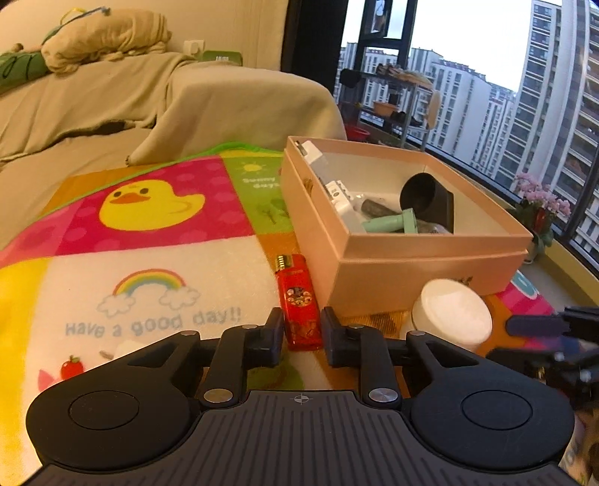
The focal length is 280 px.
The depth at the spot at (379, 349) is 8.5 centimetres.
The spot at (495, 135) lies at roughly 179.1 centimetres from the camera.
The camera is separated from the spot at (172, 123) by 35.2 centimetres.
Between the spot at (341, 20) and the spot at (364, 264), the one lying at greater depth is the spot at (341, 20).
Measured in 3D, the distance from the spot at (341, 20) to the spot at (495, 135) is 180.7 centimetres.
Comparing how far the spot at (362, 306) and the spot at (230, 477) are from the camera, the nearer is the spot at (230, 477).
